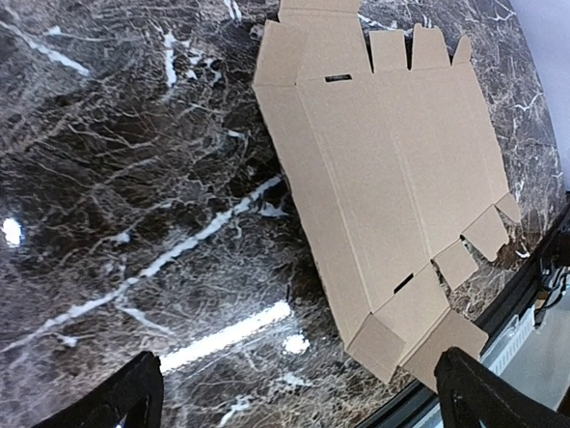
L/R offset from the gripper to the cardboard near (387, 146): 72 millimeters right
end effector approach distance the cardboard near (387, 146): 199 millimeters
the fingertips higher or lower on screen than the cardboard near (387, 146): lower
